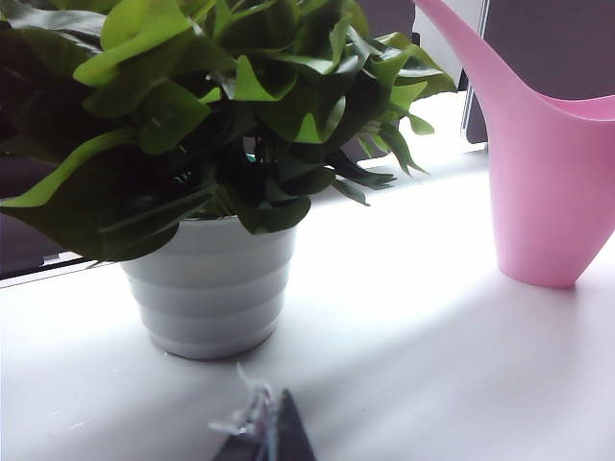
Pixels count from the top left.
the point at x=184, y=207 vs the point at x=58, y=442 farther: The point at x=58, y=442
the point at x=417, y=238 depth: 57.2 cm
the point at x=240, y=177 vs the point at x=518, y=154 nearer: The point at x=240, y=177
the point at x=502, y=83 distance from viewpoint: 37.2 cm
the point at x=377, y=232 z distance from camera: 58.4 cm
